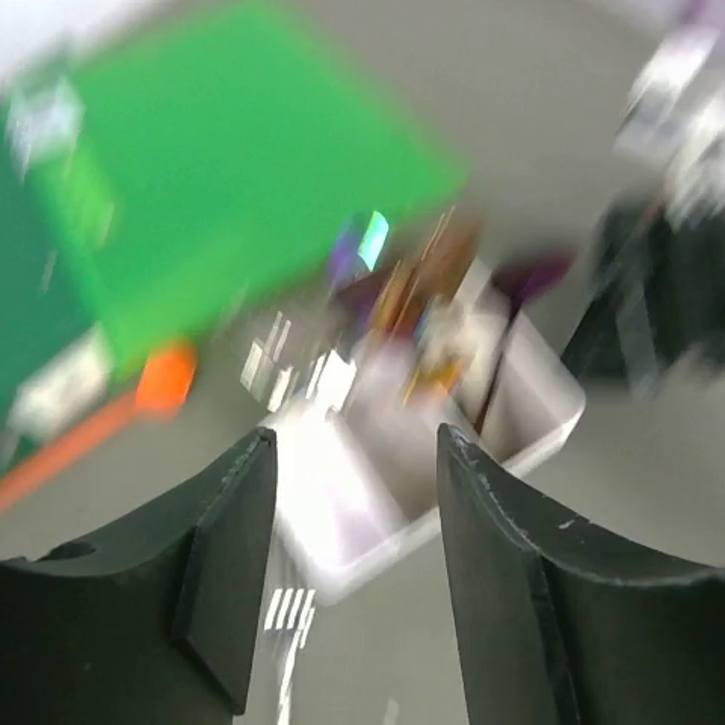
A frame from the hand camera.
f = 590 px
Query: What forward distance along the gripper's axis separates the fingertips from the silver fork located at (287,607)?
Result: roughly 4.3 centimetres
Query: Looking at the image, is the silver fork located at (287,607) situated on the gripper's left or right?
Result: left
Query: how far ahead along the gripper direction is the orange utensil located at (86,435)
Result: roughly 15.1 centimetres
Query: Estimate how far the orange utensil located at (86,435) sits to the left or right of the gripper tips.
Result: 19.3 centimetres left
